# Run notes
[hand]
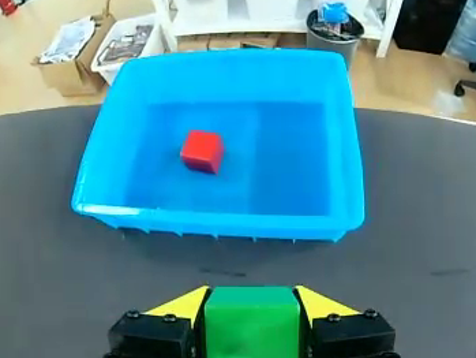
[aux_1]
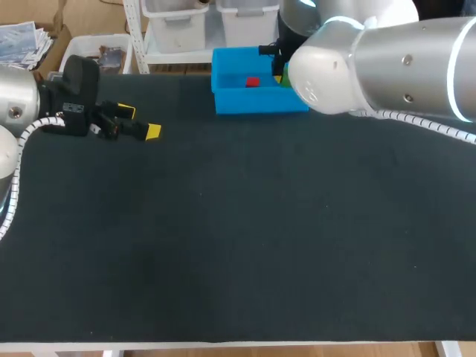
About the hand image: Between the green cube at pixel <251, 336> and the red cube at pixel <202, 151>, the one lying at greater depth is the red cube.
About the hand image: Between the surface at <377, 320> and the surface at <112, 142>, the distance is two hundred sixty-seven millimetres.
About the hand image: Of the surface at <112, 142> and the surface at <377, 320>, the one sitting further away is the surface at <112, 142>.
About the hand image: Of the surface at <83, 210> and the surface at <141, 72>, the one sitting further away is the surface at <141, 72>.
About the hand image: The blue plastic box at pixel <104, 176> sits two hundred fifty-four millimetres from the camera.
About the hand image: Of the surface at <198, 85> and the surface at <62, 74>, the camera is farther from the surface at <62, 74>.
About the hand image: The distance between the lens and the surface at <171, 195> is two hundred seventy-seven millimetres.
